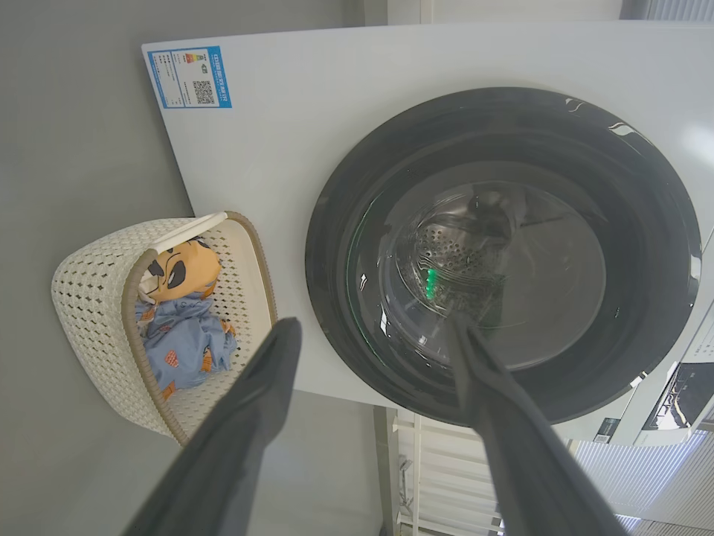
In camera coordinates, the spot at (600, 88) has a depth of 33.4 cm.
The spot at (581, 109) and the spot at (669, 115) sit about 8.8 cm from each other.
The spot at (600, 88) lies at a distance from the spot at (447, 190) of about 18.6 cm.
